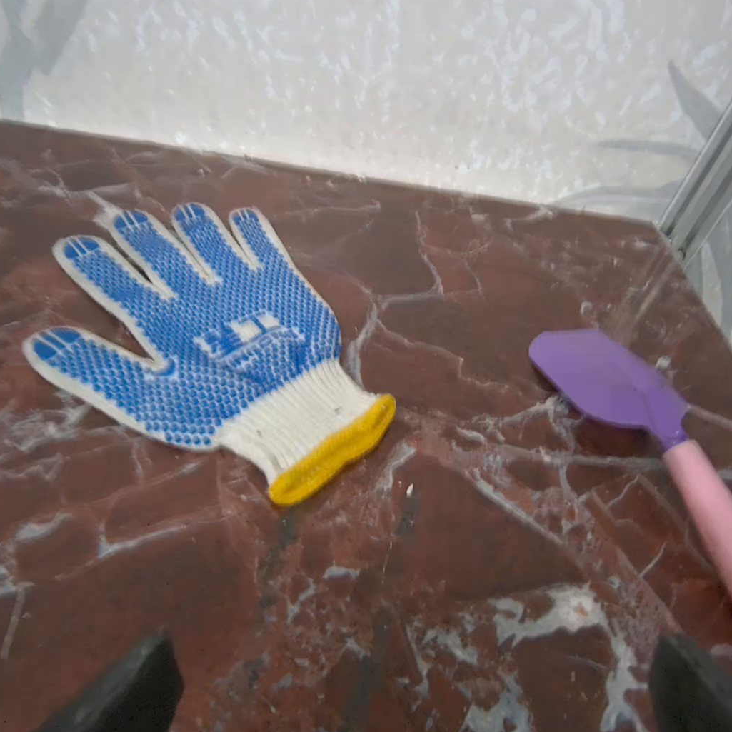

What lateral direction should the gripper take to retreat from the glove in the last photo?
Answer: right
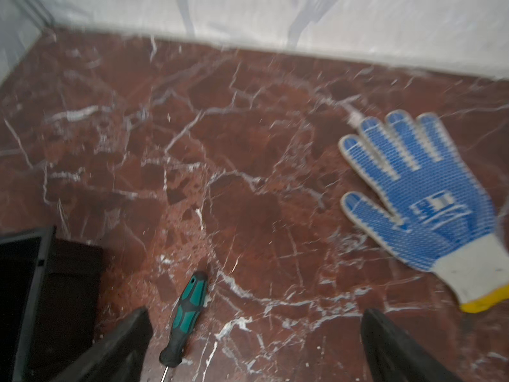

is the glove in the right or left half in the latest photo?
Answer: right
